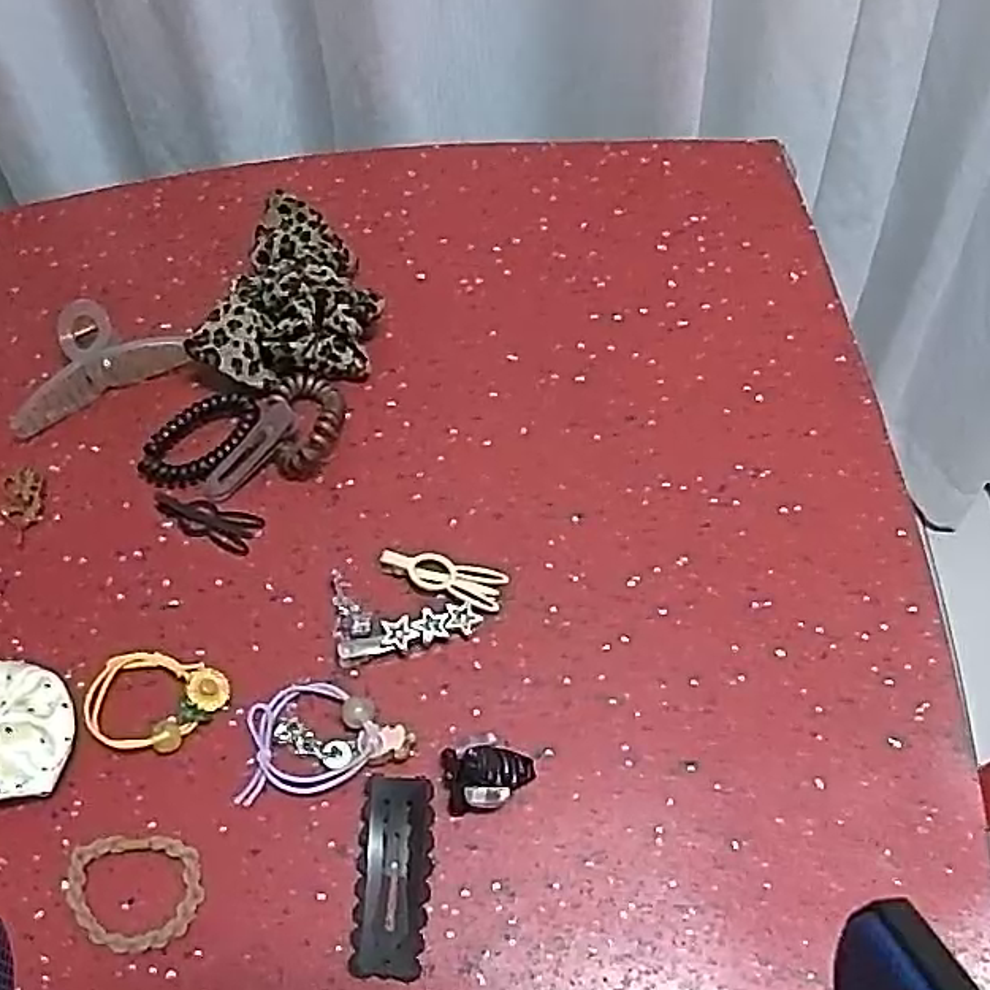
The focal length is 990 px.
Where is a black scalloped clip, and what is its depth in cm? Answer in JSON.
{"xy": [396, 829], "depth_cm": 38.4}
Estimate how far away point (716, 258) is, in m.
0.524
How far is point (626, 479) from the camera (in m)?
0.458
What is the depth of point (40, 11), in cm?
55.3
